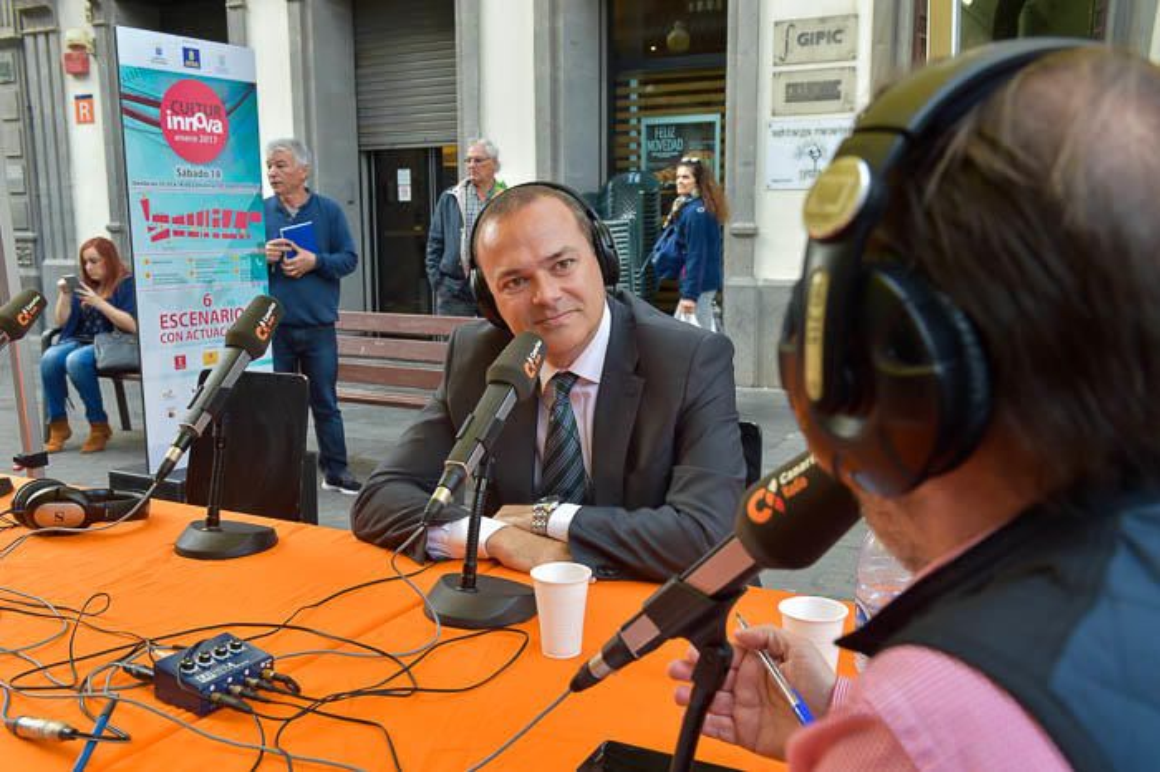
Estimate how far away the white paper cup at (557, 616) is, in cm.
157.1
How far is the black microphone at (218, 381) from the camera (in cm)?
202.7
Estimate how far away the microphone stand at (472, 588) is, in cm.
174.6
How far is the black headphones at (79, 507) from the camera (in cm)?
233.0
